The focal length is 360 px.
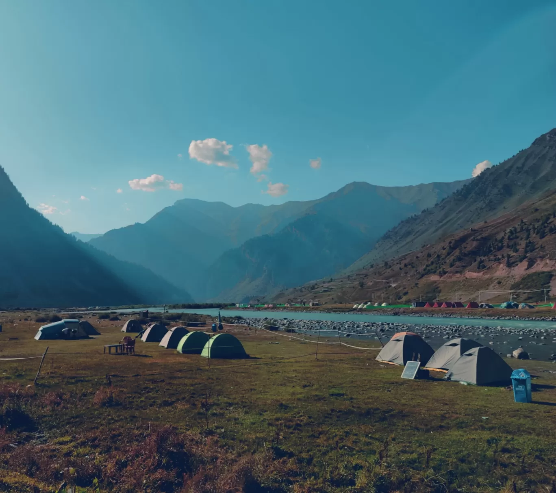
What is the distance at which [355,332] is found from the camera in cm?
5619

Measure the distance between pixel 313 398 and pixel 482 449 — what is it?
6.50 meters

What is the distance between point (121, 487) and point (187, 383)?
9.29 metres

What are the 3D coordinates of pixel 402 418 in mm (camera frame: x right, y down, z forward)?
(4279, 5920, 12383)

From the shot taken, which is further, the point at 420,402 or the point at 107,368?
the point at 107,368

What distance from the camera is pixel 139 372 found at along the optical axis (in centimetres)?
1961

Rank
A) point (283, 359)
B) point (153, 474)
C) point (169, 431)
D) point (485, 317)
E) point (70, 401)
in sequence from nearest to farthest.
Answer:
point (153, 474) → point (169, 431) → point (70, 401) → point (283, 359) → point (485, 317)

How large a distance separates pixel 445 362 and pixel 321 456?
1416 centimetres

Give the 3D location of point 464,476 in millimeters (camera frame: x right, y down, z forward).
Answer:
(4464, 5489, 8617)

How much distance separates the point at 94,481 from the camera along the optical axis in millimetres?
8227

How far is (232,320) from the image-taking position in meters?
73.8

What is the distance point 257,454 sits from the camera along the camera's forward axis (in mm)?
9453

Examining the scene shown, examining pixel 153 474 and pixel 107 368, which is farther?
pixel 107 368

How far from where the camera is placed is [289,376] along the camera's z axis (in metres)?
19.4

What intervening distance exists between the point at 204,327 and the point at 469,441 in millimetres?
45614

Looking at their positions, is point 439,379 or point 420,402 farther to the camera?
point 439,379

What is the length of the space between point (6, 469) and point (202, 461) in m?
4.57

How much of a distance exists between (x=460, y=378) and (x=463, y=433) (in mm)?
8388

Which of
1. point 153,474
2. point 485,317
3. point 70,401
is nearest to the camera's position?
point 153,474

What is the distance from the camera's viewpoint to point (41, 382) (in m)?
16.5

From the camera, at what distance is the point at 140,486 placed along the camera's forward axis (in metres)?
8.14

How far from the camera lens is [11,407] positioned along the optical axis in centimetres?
1220

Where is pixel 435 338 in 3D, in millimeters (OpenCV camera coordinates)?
(20275, 11825, 46406)
